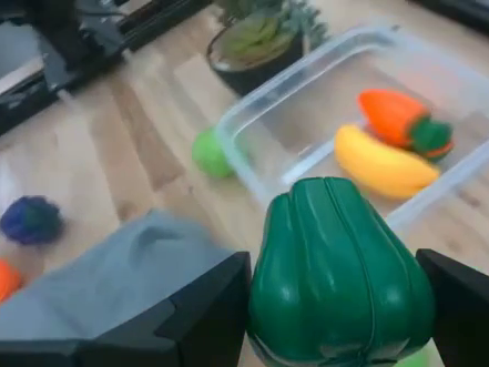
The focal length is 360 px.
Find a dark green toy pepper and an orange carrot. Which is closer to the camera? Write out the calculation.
Dark green toy pepper: at (338, 291), depth ≈ 8.0 cm
Orange carrot: at (400, 118), depth ≈ 28.0 cm
Comparison: 8.0 < 28.0
Closer: dark green toy pepper
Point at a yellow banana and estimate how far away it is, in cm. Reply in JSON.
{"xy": [383, 164], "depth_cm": 26.5}
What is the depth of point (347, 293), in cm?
7.9
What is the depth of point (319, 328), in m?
0.079
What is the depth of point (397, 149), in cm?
28.7
